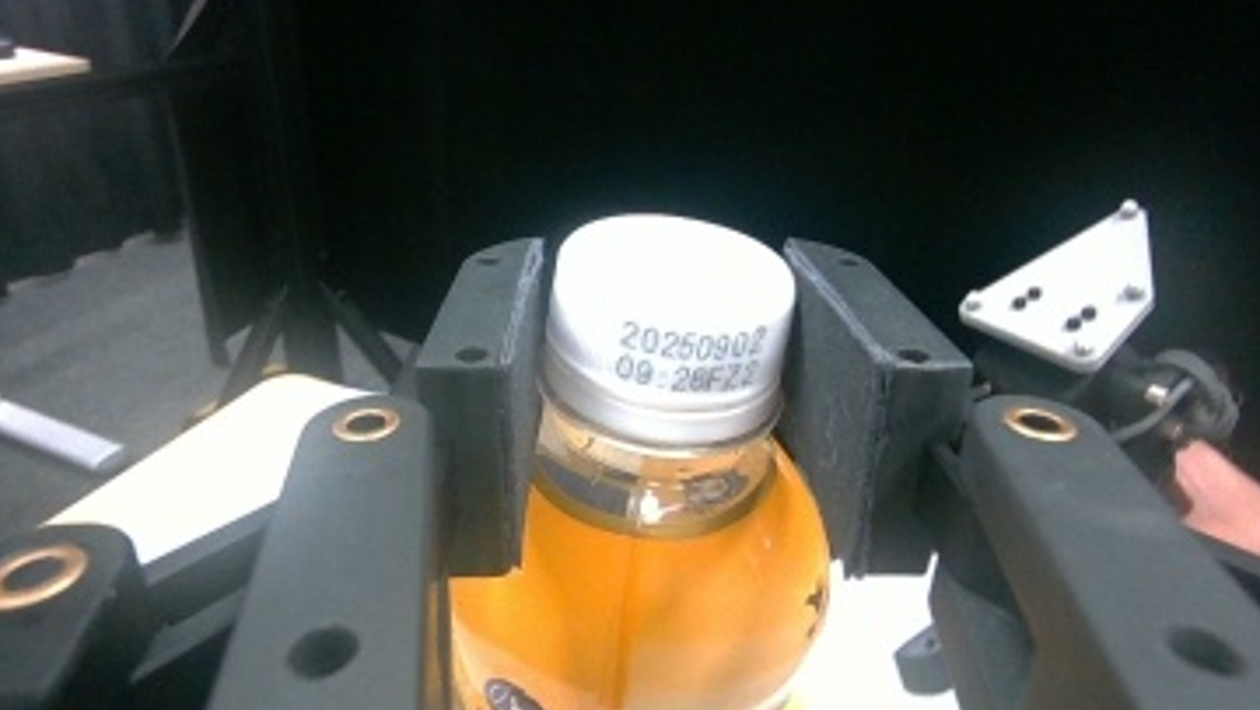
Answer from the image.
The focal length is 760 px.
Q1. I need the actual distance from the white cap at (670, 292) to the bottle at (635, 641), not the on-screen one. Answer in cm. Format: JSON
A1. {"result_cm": 4.4}

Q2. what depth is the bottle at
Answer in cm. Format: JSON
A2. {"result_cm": 9.6}

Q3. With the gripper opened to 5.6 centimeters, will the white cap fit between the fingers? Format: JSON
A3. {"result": true}

